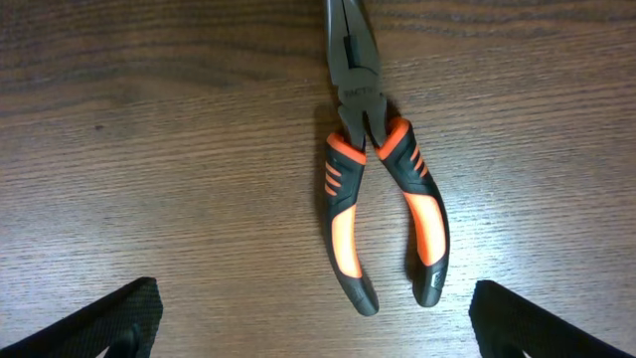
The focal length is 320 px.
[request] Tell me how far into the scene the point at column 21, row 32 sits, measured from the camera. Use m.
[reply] 0.131
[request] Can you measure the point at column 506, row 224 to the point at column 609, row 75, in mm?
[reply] 73
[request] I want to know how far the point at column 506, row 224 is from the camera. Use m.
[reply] 0.154
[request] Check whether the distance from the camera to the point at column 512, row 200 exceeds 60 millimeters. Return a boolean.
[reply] True
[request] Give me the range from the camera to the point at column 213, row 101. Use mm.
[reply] 138
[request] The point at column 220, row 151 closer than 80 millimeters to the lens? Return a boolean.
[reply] False
